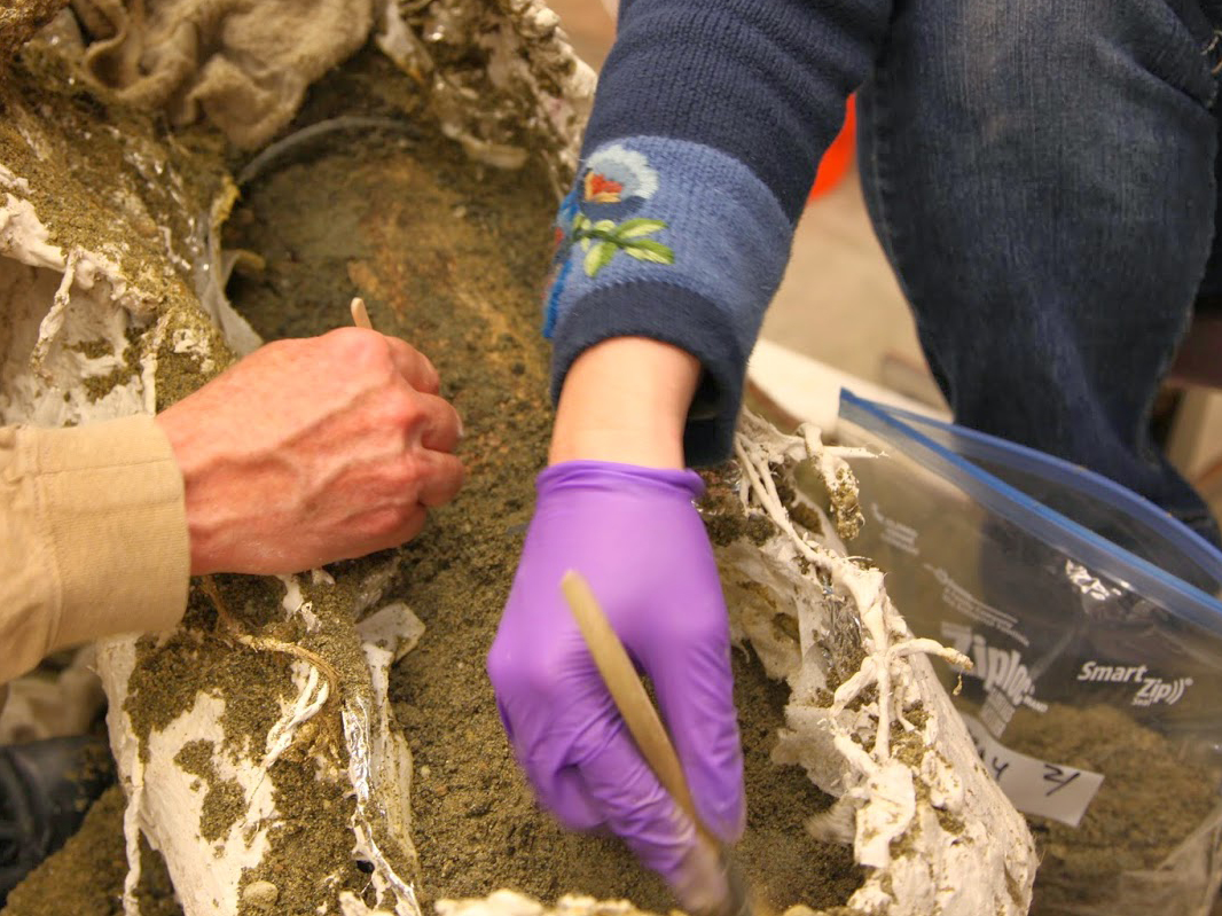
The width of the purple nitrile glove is 0.084 metres.
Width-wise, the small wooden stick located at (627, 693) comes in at 0.011 metres.
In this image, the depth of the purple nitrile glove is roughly 0.545 metres.
